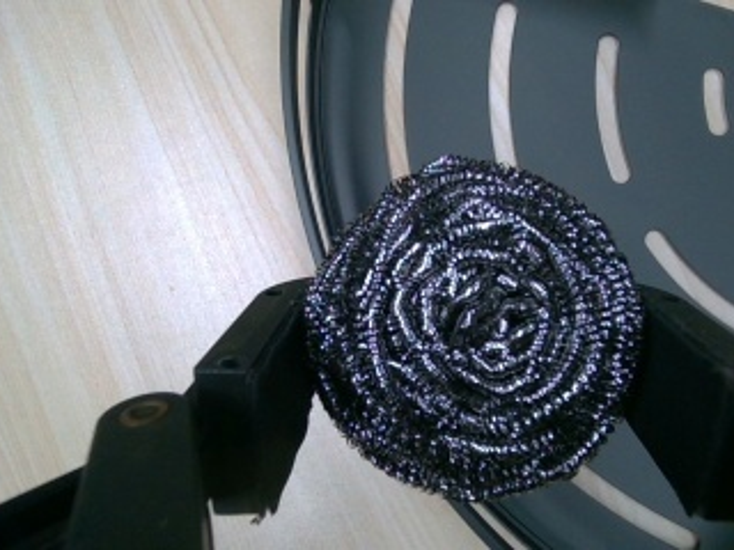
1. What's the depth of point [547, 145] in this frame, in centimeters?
The depth is 18 cm.
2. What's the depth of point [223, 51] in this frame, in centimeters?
The depth is 20 cm.
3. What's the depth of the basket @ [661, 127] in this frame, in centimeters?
The depth is 18 cm.
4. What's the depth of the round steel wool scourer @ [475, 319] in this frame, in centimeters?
The depth is 8 cm.
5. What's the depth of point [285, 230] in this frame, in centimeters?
The depth is 20 cm.
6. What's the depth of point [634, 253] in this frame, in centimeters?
The depth is 18 cm.
